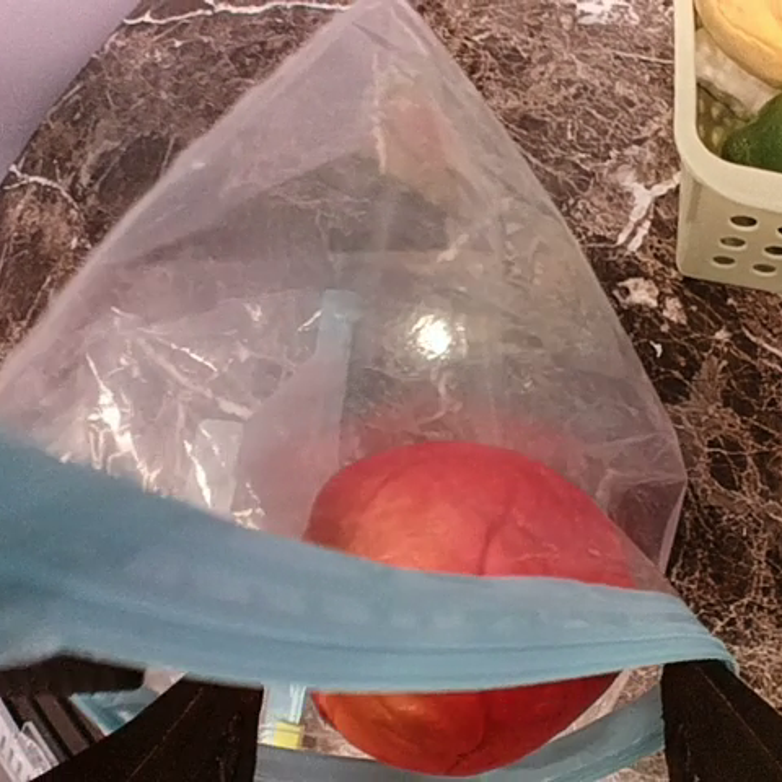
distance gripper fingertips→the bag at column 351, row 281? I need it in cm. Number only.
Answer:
17
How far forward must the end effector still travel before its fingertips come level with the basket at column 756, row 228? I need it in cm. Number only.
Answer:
8
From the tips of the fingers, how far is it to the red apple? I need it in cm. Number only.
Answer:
3
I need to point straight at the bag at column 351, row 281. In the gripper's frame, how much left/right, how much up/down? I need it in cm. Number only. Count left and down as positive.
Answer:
5, -3
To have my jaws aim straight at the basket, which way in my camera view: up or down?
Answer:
up
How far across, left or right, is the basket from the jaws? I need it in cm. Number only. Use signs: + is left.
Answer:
-8
